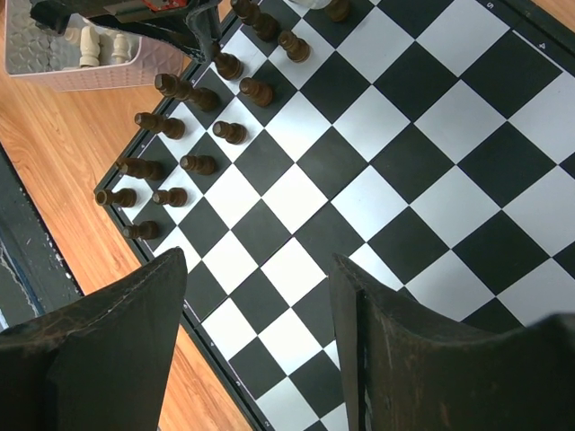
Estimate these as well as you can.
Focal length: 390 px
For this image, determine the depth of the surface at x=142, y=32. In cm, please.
About 21.4 cm from the camera.
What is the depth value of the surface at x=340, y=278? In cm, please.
Close to 11.9 cm.
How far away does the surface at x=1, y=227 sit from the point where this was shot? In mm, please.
431 mm or so.
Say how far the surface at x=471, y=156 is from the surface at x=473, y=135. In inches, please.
The distance is about 0.5 in.
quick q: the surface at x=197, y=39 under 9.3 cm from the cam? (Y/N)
N.
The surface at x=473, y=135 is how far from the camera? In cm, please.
The camera is 22.7 cm from the surface at x=473, y=135.
